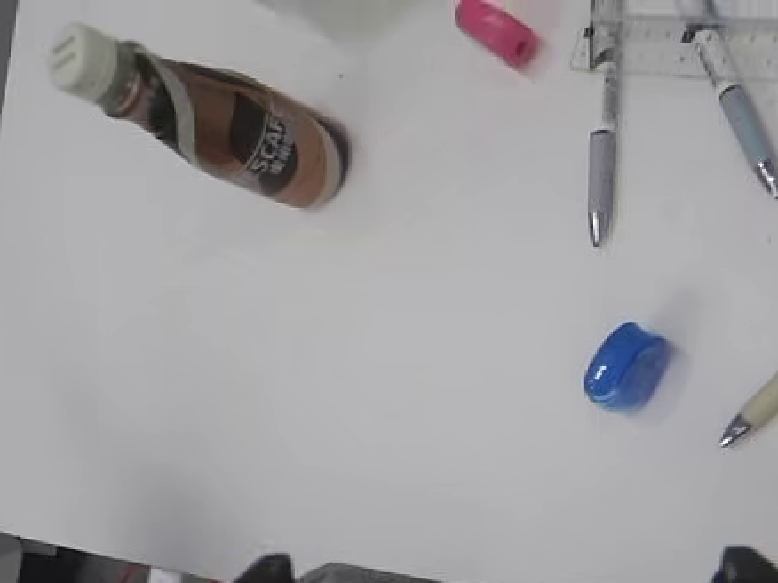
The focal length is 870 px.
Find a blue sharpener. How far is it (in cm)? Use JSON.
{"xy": [627, 368], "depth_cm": 38.3}
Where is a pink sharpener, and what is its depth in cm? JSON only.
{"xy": [512, 45], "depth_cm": 44.2}
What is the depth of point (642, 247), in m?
0.422
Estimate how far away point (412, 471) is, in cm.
48.7
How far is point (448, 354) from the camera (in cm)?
48.0
